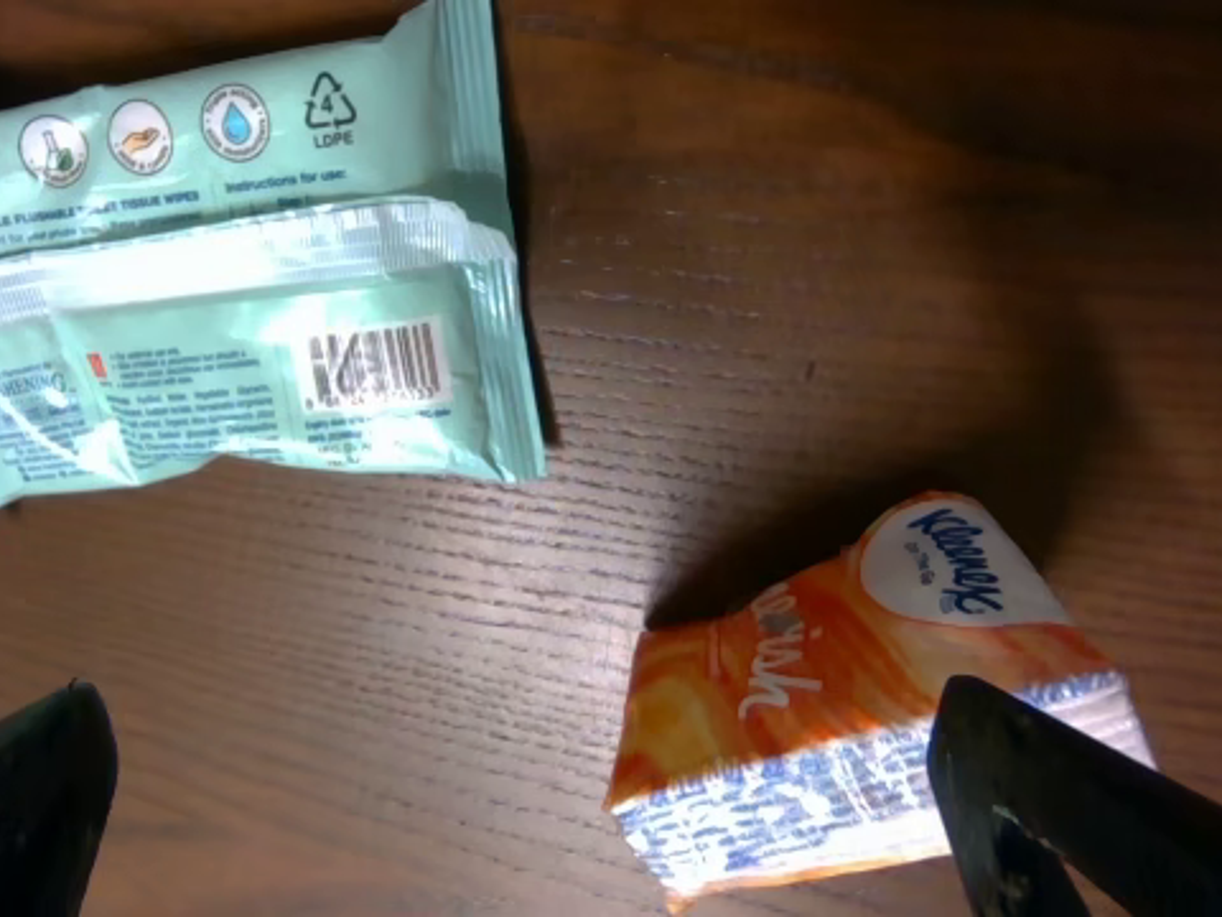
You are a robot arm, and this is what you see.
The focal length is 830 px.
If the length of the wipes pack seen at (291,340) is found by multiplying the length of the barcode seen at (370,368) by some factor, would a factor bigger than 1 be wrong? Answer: no
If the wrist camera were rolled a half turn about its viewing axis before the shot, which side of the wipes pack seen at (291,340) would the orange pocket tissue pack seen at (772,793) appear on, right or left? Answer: left
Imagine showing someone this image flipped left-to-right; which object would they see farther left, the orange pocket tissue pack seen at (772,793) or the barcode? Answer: the orange pocket tissue pack
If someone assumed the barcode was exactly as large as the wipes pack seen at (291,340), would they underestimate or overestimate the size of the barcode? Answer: overestimate
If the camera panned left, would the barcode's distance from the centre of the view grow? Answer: no
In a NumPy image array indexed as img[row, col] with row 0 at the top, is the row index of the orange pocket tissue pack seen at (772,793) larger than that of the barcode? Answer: yes
